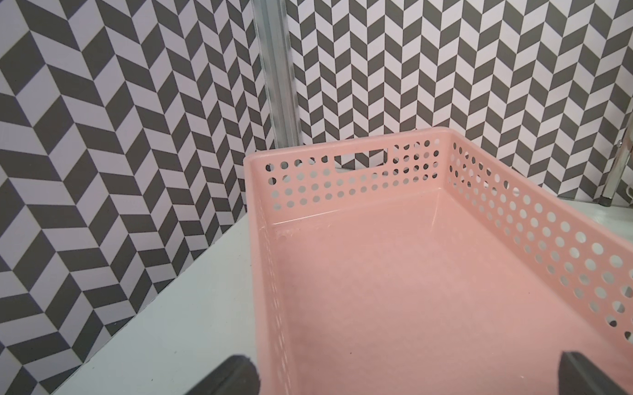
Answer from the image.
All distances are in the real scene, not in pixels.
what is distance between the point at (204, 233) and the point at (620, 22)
571 millimetres
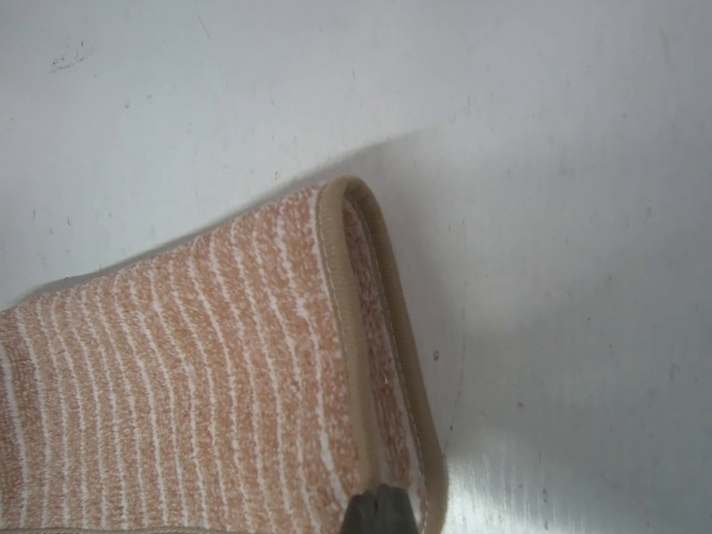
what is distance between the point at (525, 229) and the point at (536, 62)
47 millimetres
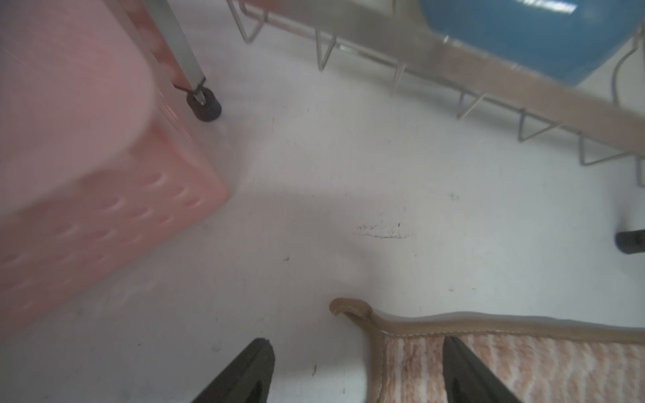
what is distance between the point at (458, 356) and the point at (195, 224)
142 millimetres
